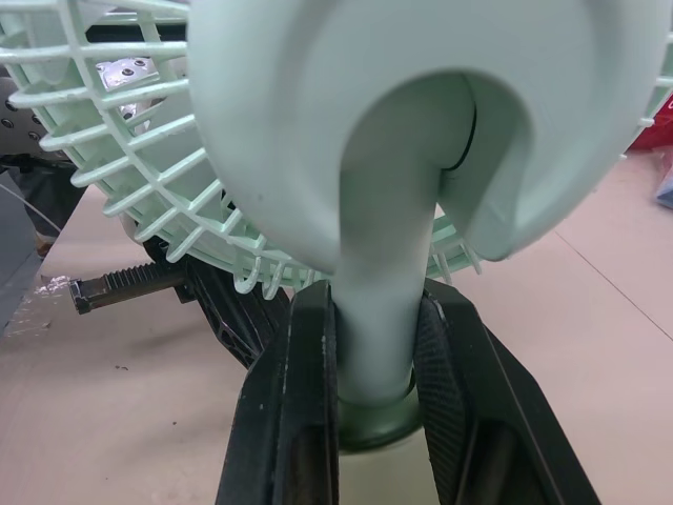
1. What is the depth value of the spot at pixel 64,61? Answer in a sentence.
The spot at pixel 64,61 sits 2.6 inches from the camera.
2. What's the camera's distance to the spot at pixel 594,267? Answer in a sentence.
Measured from the camera, the spot at pixel 594,267 is 11.4 inches away.
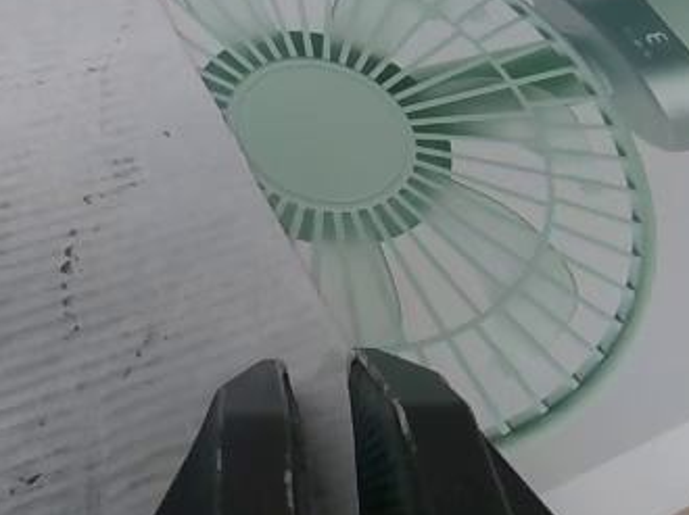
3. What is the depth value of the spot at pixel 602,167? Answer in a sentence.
The spot at pixel 602,167 sits 5.7 inches from the camera.
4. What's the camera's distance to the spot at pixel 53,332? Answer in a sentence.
Measured from the camera, the spot at pixel 53,332 is 3.9 inches away.
